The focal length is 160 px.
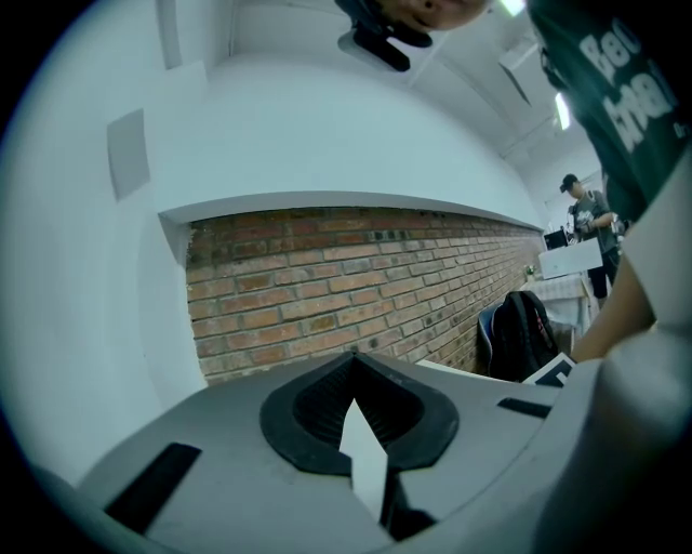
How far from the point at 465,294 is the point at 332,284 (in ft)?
2.460

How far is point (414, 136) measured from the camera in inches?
27.67

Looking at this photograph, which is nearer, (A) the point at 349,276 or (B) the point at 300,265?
(B) the point at 300,265

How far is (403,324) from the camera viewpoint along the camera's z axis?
2.002ft

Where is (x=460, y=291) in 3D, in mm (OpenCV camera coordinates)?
(610, 97, 774)

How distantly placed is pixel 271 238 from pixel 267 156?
0.853ft

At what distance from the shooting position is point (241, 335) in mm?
420

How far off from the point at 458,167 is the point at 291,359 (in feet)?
4.436

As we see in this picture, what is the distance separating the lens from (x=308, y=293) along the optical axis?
1.688 ft

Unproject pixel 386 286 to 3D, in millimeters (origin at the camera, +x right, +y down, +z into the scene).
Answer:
(154, 49, 619)

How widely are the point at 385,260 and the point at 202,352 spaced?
0.710 meters

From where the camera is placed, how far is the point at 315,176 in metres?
0.444

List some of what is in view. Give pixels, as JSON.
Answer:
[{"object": "ceiling lamp", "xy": [561, 107]}]

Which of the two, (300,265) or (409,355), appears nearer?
(300,265)

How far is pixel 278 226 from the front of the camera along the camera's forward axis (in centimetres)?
52.5

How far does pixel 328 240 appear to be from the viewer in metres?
0.576

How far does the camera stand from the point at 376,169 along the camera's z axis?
1.756 ft

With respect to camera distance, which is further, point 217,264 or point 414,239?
point 414,239
